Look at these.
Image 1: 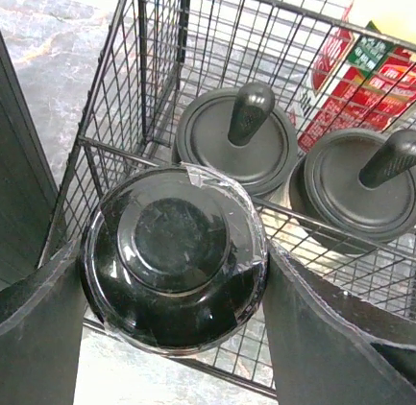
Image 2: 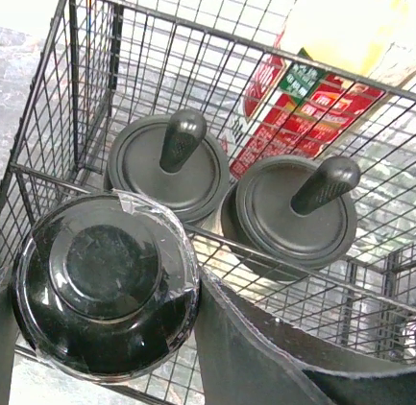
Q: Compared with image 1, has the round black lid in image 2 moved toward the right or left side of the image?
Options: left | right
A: left
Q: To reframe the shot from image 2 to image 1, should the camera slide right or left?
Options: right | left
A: left
